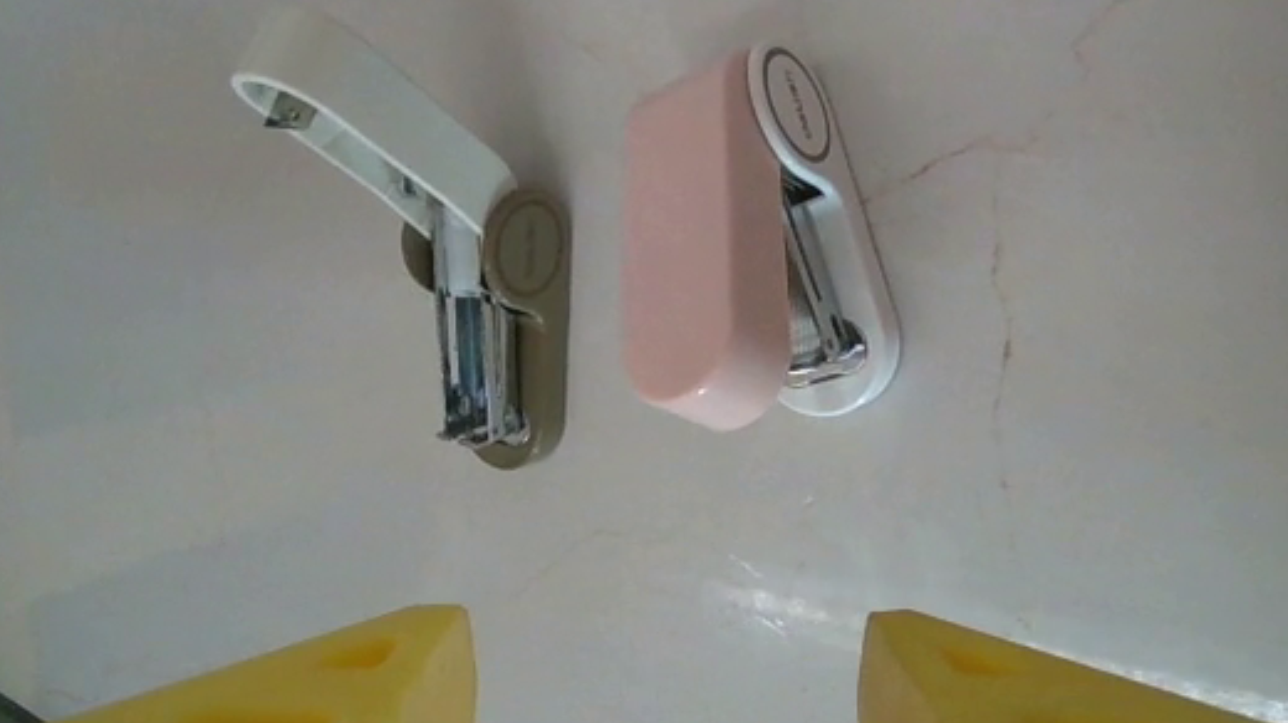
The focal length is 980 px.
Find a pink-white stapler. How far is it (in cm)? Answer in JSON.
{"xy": [754, 290], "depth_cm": 14.8}
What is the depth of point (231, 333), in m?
0.300
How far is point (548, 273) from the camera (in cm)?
21.3
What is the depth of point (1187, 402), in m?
0.150
